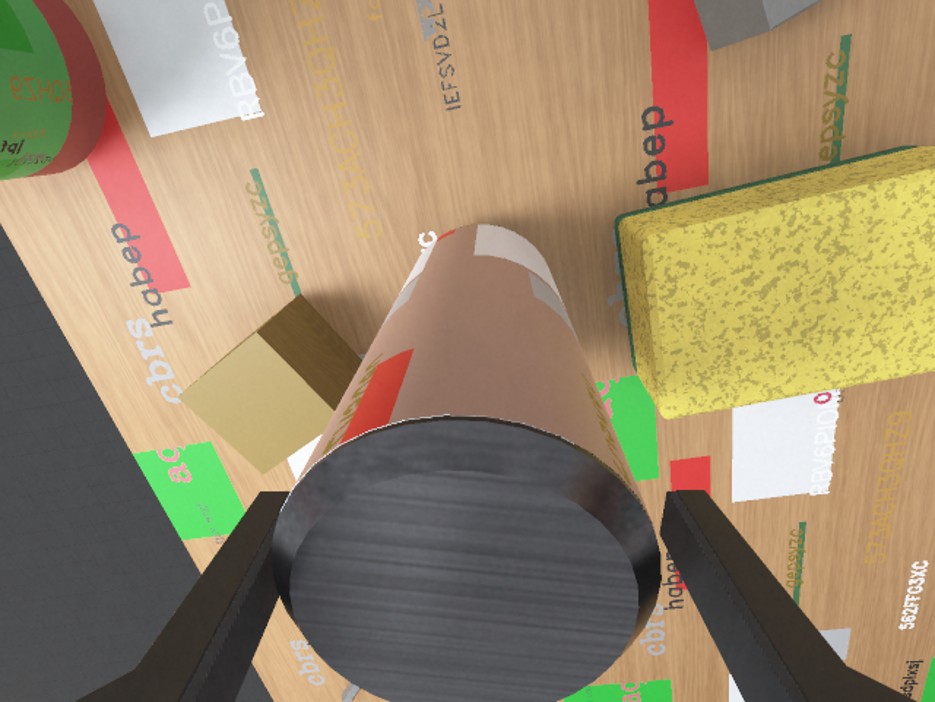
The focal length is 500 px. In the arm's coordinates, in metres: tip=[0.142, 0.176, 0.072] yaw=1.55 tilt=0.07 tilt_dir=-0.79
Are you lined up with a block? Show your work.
Block: pixel (276, 386)
Going straight down, the gripper lands at: (486, 314)
Offset right in the image ~ -0.069 m
Offset up in the image ~ -0.013 m
Image right, in the arm's axes = (cos(yaw), sin(yaw)) = (cos(1.55), sin(1.55)) = (0.021, 1.000)
Image up, in the arm's axes = (-sin(yaw), cos(yaw)) = (-1.000, 0.021)
Move = offset right * image right + offset up * image up = -0.069 * (0.021, 1.000) + (-0.013) * (-1.000, 0.021) = (0.012, -0.069) m
Goal = tip + move = (0.142, 0.176) + (0.012, -0.069) = (0.154, 0.107) m
Length of the move = sqrt(0.012**2 + (-0.069)**2) = 0.070 m
Lined up (within 0.02 m)? 0.070 >= 0.02, so no
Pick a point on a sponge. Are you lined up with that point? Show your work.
Sponge: pixel (783, 284)
Going straight down, the gripper lands at: (486, 314)
Offset right in the image ~ 0.084 m
Offset up in the image ~ 0.022 m
Image right, in the arm's axes = (cos(yaw), sin(yaw)) = (cos(1.55), sin(1.55)) = (0.021, 1.000)
Image up, in the arm's axes = (-sin(yaw), cos(yaw)) = (-1.000, 0.021)
Move = offset right * image right + offset up * image up = 0.084 * (0.021, 1.000) + 0.022 * (-1.000, 0.021) = (-0.020, 0.084) m
Goal = tip + move = (0.142, 0.176) + (-0.020, 0.084) = (0.122, 0.260) m
Length of the move = sqrt((-0.020)**2 + 0.084**2) = 0.086 m
Lined up (within 0.02 m)? 0.086 >= 0.02, so no
